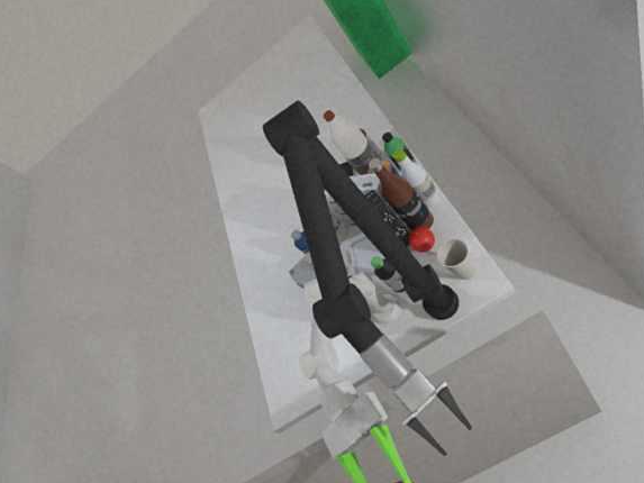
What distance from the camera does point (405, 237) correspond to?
1.298m

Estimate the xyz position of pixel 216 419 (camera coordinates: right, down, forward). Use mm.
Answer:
(-528, 889, 2341)

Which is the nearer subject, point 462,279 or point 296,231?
point 462,279

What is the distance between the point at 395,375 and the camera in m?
0.716

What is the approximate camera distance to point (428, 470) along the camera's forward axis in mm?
1370

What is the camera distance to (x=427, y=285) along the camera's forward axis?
41.77 inches

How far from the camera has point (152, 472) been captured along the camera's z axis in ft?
7.916

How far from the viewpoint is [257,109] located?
210.5cm

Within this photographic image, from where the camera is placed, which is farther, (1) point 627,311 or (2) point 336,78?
(2) point 336,78

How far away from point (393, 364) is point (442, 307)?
474mm

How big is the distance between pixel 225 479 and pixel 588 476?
1490 mm

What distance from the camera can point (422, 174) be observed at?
1248 mm

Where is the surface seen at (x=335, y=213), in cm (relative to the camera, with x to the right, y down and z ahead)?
(4.2, -8.5, 143.5)

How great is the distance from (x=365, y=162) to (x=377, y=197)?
242mm

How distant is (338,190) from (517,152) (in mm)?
1249

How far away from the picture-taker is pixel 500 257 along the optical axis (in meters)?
1.918

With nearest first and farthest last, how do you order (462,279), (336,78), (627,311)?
1. (462,279)
2. (627,311)
3. (336,78)

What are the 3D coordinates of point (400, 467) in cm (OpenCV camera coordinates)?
(14.0, 40.2, 83.7)

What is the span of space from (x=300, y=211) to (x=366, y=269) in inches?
25.46

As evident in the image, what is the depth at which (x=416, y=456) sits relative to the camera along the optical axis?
122.9 centimetres

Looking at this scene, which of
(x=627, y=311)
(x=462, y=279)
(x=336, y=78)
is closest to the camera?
(x=462, y=279)

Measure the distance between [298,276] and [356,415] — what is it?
18.23 inches
